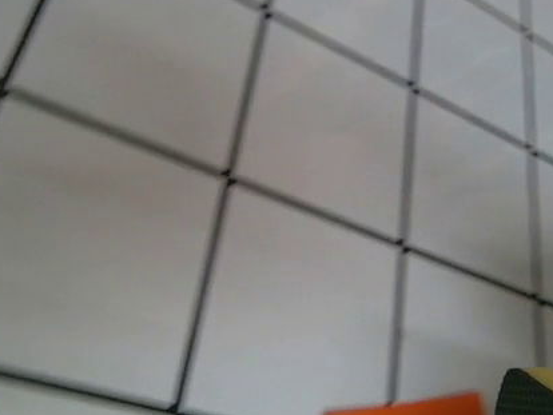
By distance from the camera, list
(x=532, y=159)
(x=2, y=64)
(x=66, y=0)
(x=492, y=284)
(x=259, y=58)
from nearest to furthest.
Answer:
(x=2, y=64)
(x=66, y=0)
(x=259, y=58)
(x=492, y=284)
(x=532, y=159)

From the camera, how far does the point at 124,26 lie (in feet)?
0.759

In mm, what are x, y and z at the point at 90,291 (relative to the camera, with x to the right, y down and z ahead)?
(-69, 31, 191)

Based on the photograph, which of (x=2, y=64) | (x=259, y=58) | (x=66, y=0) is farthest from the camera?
(x=259, y=58)

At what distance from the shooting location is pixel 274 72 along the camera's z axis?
26.6 cm

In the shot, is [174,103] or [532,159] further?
[532,159]

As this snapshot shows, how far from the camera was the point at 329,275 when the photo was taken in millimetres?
247

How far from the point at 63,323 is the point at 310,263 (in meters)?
0.110

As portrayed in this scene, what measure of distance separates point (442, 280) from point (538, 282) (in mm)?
77

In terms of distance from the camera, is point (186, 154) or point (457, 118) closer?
point (186, 154)

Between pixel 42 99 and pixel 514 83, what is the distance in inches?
12.03

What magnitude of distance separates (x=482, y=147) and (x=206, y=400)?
228 mm

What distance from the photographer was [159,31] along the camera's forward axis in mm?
239

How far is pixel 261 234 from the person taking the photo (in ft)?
0.771

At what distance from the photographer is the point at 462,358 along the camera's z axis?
0.272m

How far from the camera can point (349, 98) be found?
28.7 centimetres

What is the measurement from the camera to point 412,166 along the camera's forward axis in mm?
295

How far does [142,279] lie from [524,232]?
23.5 centimetres

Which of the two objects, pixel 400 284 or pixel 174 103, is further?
pixel 400 284

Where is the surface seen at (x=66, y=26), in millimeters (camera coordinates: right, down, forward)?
(-90, -77, 217)

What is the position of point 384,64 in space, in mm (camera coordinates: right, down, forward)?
(62, -82, 309)

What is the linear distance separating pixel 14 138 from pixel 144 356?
0.097 metres

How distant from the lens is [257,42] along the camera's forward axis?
0.874 ft
